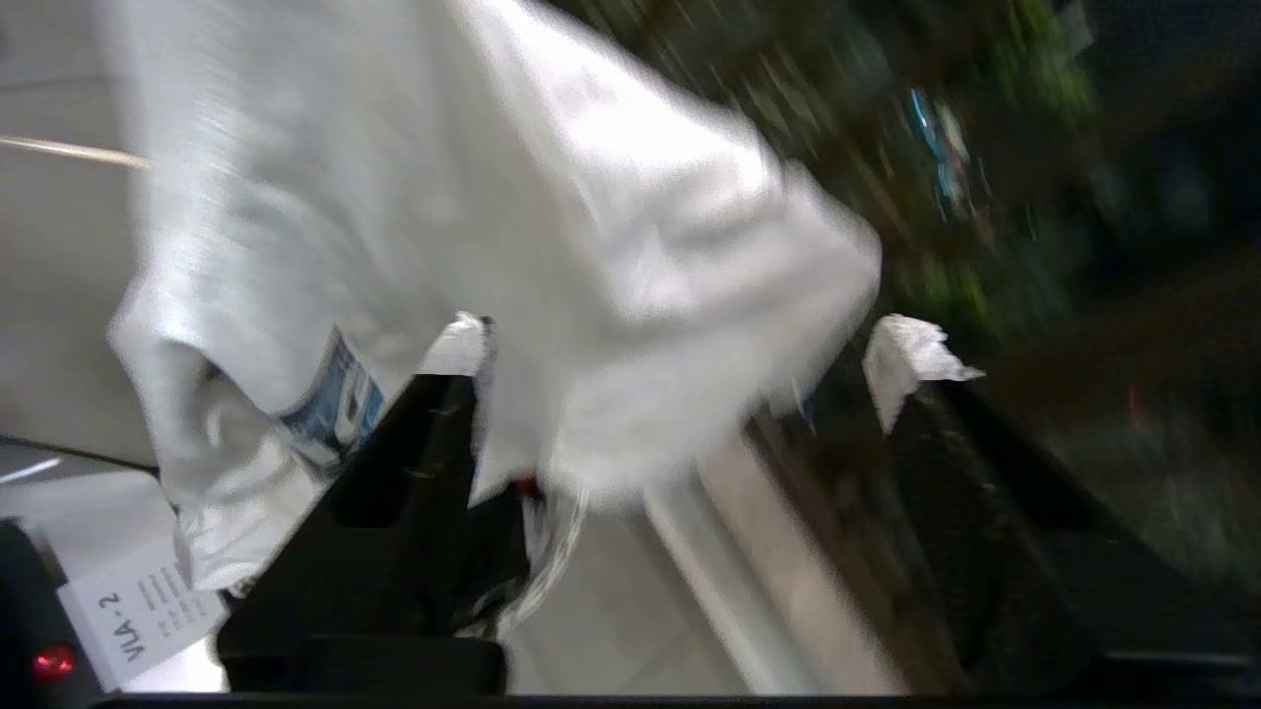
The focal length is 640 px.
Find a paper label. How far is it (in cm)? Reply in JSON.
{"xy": [138, 613], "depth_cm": 54.8}
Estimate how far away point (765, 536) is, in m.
0.837
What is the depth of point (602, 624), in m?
0.979
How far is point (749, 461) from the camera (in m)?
0.868
